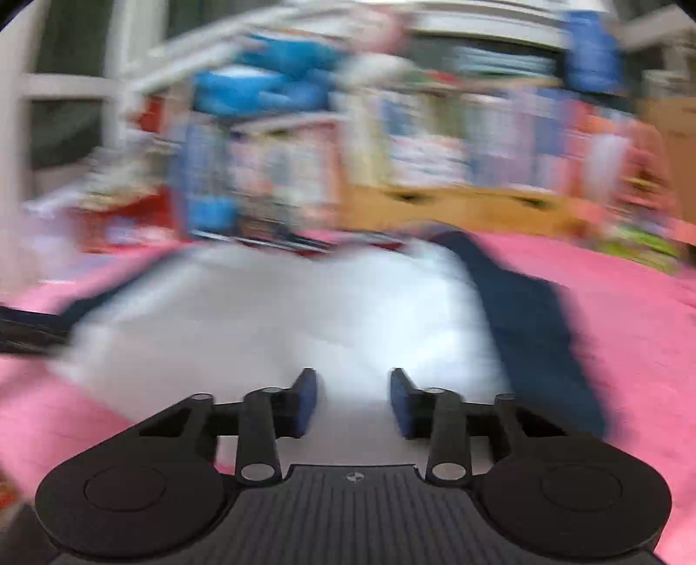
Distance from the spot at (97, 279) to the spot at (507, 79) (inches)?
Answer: Best guess: 34.6 inches.
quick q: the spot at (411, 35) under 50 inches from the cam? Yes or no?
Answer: yes
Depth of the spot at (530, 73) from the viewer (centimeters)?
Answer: Depth: 48.9 centimeters.
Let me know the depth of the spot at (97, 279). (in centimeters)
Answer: I'd say 45.8 centimeters.
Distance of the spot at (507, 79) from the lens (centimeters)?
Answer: 49.5 centimeters.
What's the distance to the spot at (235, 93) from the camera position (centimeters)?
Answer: That's 53.5 centimeters.
